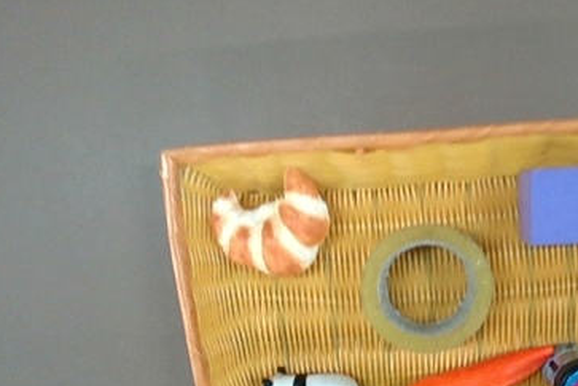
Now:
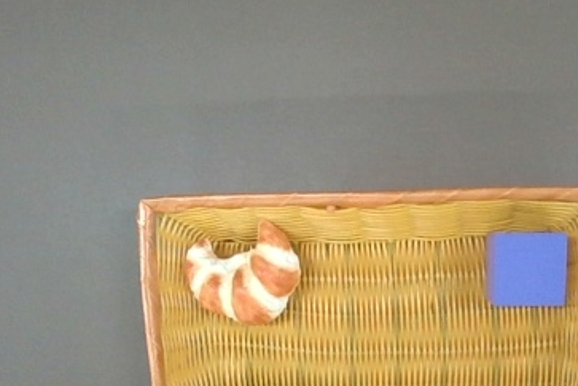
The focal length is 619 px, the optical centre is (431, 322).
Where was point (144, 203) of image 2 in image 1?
[166, 154]
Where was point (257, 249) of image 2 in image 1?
[285, 198]
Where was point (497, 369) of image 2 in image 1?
[533, 311]
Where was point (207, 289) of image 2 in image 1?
[236, 242]
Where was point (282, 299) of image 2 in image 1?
[313, 248]
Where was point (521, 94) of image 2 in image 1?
[549, 23]
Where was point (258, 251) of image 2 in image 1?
[287, 200]
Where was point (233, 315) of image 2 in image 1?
[264, 267]
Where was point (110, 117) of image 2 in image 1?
[121, 67]
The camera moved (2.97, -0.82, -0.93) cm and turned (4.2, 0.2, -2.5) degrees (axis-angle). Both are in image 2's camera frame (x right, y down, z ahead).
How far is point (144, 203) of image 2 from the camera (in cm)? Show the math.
Same point in image 1: (166, 154)
Lens distortion: small
Without the rotation = (166, 154) rotated by (-4.2, -0.2, 2.5) degrees = (175, 190)
Shift in x = 175 - 144 = 31 px
Pixels from centre = 175 - 431 = -256 px
Depth = (focal length * move right - pixels from centre * move ahead) / shift = (619 * 2.97 - (-256) * (-0.93)) / 31 = (1838.43 - 238.08) / 31 = 1600.35 / 31 = 51.6 cm
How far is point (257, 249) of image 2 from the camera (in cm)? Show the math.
Same point in image 1: (285, 198)
Lens distortion: small
Without the rotation = (285, 198) rotated by (-4.2, -0.2, 2.5) degrees = (289, 238)
Shift in x = 289 - 257 = 32 px
Pixels from centre = 289 - 431 = -142 px
Depth = (focal length * move right - pixels from centre * move ahead) / shift = (619 * 2.97 - (-142) * (-0.93)) / 32 = (1838.43 - 132.06) / 32 = 1706.37 / 32 = 53.3 cm
